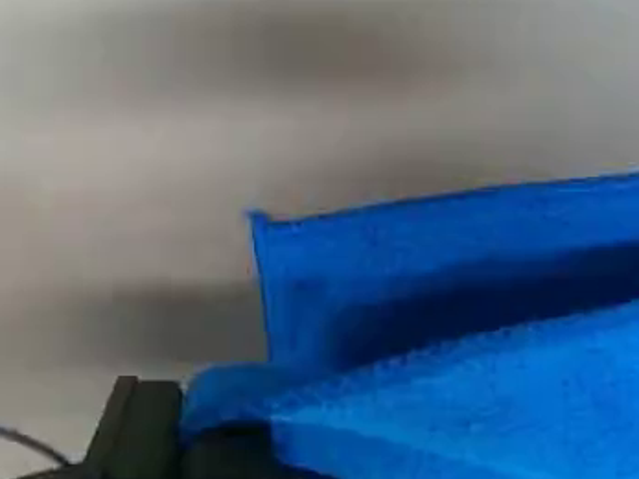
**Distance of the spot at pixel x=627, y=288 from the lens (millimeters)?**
205 mm, roughly.

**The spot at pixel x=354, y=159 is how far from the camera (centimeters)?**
Approximately 19.8 cm.

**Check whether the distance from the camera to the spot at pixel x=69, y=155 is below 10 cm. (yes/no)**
No.

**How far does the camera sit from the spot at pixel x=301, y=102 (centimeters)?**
It's 19.4 cm away.

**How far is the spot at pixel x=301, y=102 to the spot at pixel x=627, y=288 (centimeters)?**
The distance is about 10.2 cm.

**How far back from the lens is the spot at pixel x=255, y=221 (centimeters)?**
Estimated at 20.6 cm.

